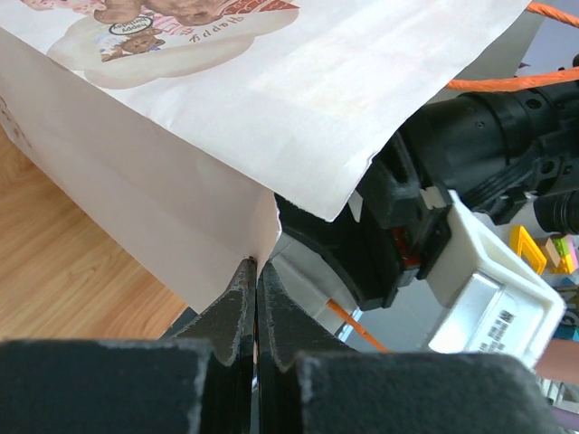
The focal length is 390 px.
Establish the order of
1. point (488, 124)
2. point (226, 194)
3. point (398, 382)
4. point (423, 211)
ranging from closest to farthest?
point (398, 382)
point (226, 194)
point (423, 211)
point (488, 124)

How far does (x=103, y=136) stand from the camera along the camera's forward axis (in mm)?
149

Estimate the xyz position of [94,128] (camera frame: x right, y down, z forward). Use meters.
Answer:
(-0.078, -0.036, 0.151)

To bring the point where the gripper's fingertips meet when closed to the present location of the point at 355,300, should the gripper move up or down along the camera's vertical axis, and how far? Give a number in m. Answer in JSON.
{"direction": "down", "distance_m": 0.027}

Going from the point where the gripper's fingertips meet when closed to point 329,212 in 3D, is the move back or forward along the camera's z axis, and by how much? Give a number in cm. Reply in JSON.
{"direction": "back", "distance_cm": 4.1}

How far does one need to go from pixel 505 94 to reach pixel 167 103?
0.147 meters

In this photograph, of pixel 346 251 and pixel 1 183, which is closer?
pixel 346 251

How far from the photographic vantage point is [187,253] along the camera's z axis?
16.6cm

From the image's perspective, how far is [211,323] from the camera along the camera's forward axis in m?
0.085

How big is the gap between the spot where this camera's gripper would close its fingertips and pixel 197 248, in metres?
0.027

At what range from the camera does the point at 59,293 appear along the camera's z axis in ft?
0.933

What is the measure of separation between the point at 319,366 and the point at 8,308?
1.027ft

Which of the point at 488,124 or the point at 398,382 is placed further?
the point at 488,124

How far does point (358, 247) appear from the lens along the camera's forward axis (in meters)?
0.223

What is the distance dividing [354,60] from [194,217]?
0.257 ft

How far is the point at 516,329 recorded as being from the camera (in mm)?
129

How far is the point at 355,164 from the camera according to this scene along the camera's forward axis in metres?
0.108

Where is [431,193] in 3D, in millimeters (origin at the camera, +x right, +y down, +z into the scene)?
(53, -9, 151)

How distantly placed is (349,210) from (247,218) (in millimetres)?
117

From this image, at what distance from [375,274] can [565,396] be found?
727 mm

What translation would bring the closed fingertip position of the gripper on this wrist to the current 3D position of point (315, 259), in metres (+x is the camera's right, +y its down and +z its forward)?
(0.028, 0.006, 0.088)

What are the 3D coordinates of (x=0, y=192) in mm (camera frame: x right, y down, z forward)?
(-213, -18, 270)

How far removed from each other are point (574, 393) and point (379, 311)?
0.503 m

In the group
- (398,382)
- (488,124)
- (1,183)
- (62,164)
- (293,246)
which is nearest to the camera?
(398,382)

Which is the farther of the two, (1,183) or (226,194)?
(1,183)

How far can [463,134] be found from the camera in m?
0.173

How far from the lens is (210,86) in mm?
129
